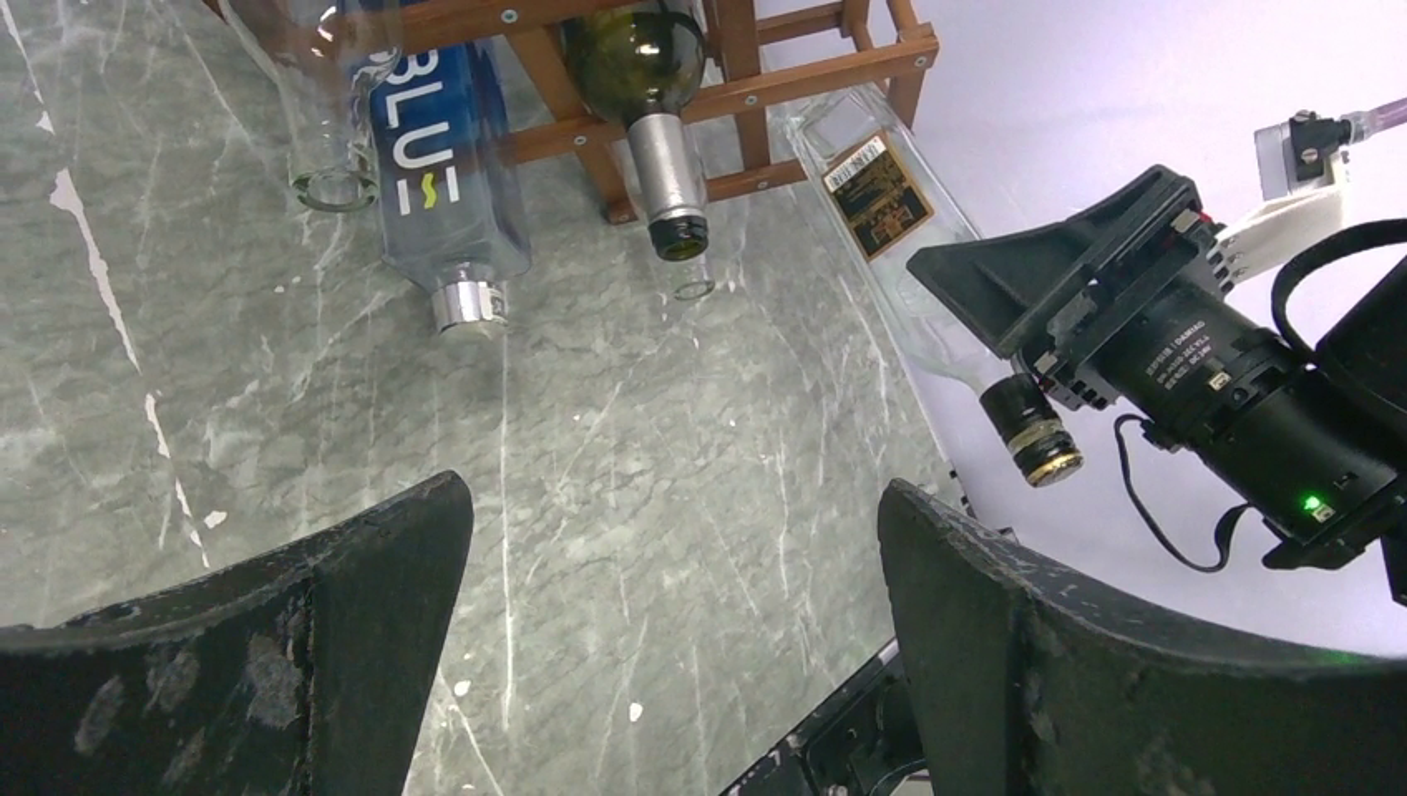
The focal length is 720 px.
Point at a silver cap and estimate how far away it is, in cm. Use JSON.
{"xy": [467, 302], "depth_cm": 34.4}
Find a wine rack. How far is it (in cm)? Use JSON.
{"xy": [578, 140], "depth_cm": 40.6}
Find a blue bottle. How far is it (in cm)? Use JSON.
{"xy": [457, 249], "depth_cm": 34.0}
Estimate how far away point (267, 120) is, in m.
0.395
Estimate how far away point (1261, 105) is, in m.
0.529
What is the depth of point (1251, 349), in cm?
28.5
